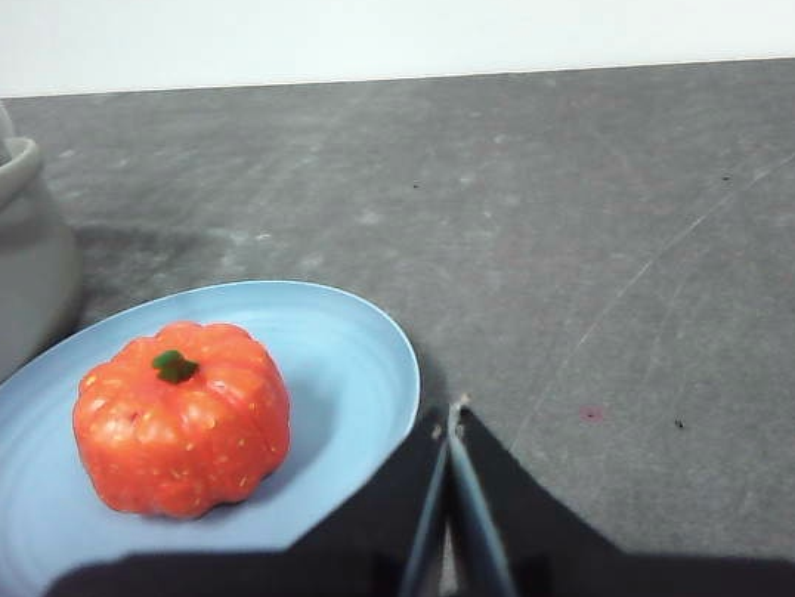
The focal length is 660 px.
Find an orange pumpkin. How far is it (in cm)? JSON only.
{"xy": [182, 418], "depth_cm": 23.9}
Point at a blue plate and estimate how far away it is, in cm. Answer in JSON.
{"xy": [39, 522], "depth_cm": 27.0}
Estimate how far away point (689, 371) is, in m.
0.31
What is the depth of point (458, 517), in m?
0.11
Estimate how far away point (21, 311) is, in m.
0.32
